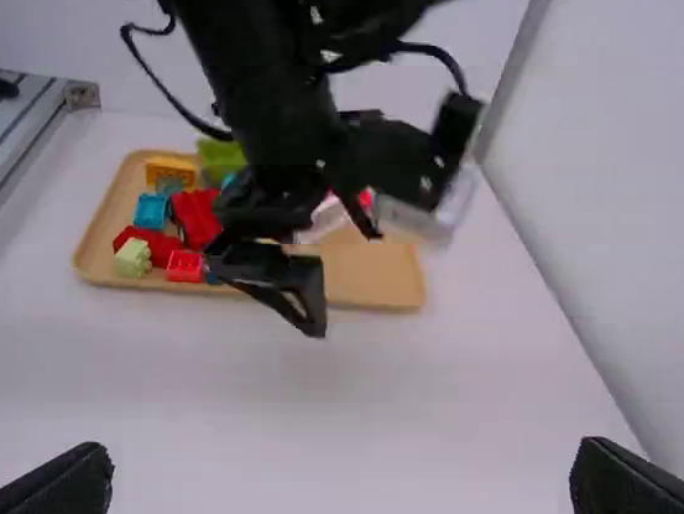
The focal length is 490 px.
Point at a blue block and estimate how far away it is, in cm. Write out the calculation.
Pixel: (151, 206)
Edges: (137, 208), (166, 214)
Apparent size = sqrt((166 - 137)^2 + (214 - 208)^2) = 30 px
True size ≈ 3.4 cm
Depth = focal length * true size / apparent size = 490 * 3.4 / 30 = 55.5 cm
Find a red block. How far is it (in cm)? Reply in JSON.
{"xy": [184, 268], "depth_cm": 49.2}
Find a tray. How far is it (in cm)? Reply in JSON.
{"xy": [377, 276], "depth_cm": 57.5}
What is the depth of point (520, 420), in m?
0.47
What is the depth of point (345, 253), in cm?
59.6
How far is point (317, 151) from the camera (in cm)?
24.7
